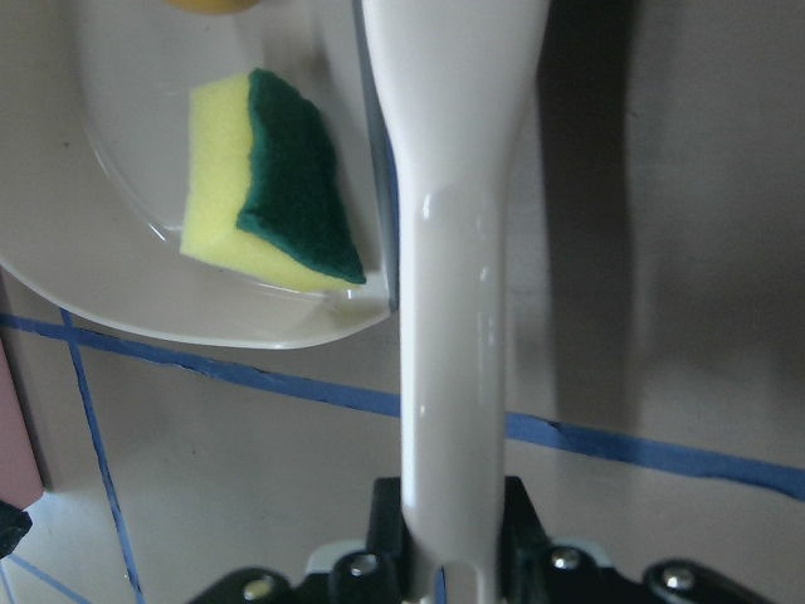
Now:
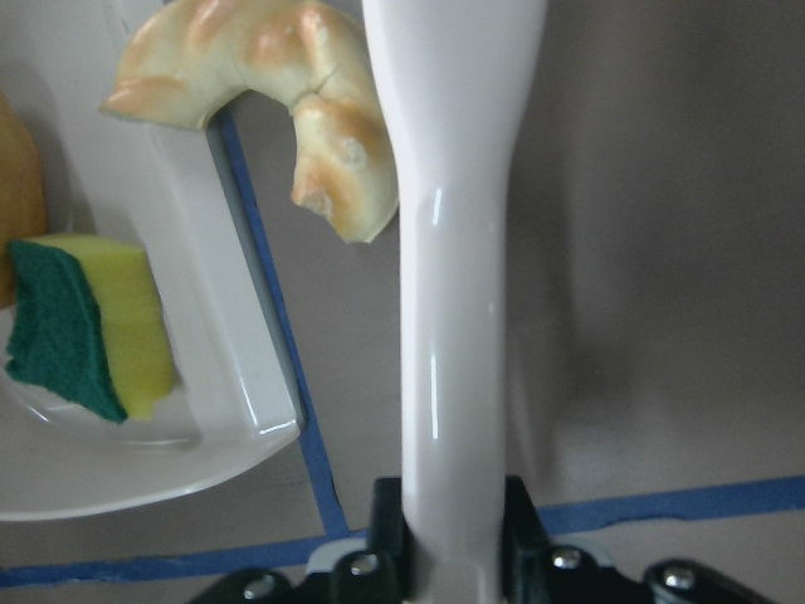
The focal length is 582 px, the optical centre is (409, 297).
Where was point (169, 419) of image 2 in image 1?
hidden
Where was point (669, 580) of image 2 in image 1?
on the gripper
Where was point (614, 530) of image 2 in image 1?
[704, 479]
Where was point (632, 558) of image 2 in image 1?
[714, 509]
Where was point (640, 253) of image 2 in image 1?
out of view
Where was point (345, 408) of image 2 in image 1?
hidden
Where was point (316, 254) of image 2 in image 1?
hidden
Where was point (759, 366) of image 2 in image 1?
out of view
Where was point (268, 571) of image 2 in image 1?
on the gripper
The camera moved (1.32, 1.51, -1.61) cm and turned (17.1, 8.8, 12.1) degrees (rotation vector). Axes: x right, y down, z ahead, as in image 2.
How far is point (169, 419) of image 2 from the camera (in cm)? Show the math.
Match in image 1: hidden, so can't triangulate
Estimated depth ≈ 22.3 cm
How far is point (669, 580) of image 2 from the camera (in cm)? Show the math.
Match in image 1: it moves with the camera, so can't triangulate
Estimated depth ≈ 10.4 cm
